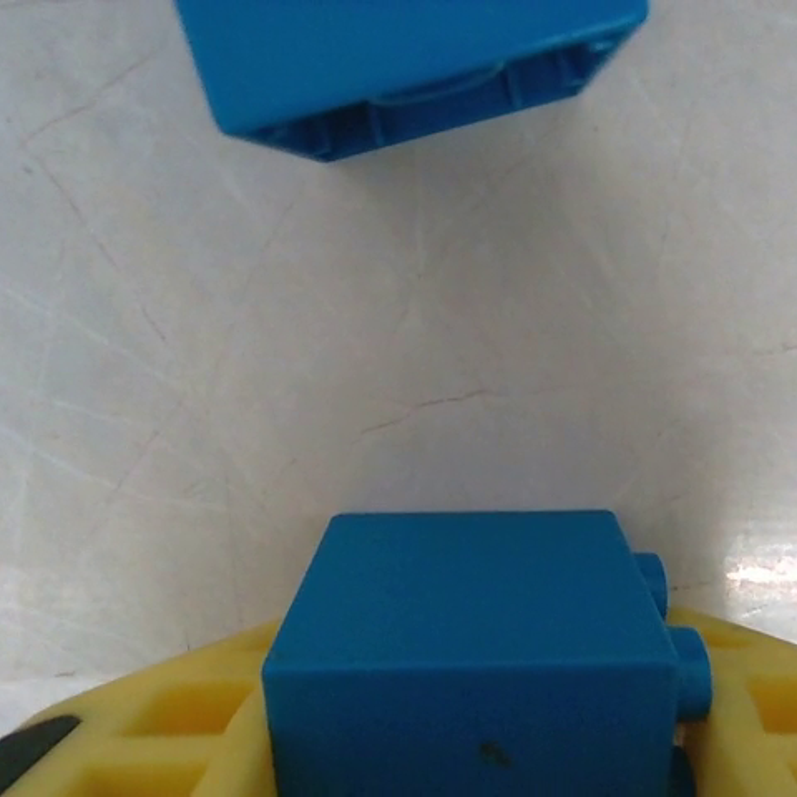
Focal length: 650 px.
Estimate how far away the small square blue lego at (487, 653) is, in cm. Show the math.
Real span ≈ 3.9 cm
Opposite edges: (269, 654), (679, 653)
Span in pixels = √((679 − 269)² + (654 − 653)²) = 410 px
Depth = focal length × real span ÷ span in pixels = 650 × 3.9 ÷ 410 = 6.2 cm
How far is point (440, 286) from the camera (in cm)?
8.0
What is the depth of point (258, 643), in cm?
7.8
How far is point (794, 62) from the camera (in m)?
0.074
